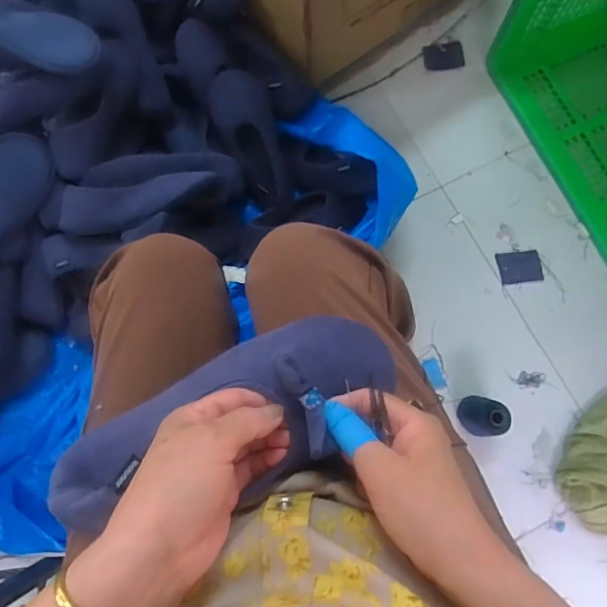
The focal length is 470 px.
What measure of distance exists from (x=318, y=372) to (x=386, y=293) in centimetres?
18.6

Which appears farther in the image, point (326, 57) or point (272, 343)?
point (326, 57)

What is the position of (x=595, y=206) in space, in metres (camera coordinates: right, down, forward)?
(0.560, -0.186, 0.898)

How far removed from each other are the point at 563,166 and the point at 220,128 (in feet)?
2.182

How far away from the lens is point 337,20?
78.8cm

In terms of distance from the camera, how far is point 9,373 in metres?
0.810

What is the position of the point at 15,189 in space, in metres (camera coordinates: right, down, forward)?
(-0.456, -0.180, 0.740)

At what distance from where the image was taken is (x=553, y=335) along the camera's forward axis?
859 mm

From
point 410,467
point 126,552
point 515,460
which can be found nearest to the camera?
point 126,552

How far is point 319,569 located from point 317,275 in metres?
0.213

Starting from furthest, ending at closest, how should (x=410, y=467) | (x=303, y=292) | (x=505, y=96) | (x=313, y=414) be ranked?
(x=505, y=96) > (x=303, y=292) > (x=313, y=414) > (x=410, y=467)

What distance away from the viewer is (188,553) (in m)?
0.238

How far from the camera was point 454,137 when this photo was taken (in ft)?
3.065

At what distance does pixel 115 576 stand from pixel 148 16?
0.859m

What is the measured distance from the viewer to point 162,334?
0.390 m

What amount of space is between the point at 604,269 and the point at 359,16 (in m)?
0.634

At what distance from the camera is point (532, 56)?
933 millimetres

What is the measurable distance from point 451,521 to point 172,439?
0.157m

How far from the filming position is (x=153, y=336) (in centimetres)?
38.9

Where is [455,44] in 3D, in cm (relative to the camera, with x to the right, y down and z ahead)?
(31.2, -53.2, 96.2)

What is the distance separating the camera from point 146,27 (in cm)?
80.0

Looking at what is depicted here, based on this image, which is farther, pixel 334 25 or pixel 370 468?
pixel 334 25
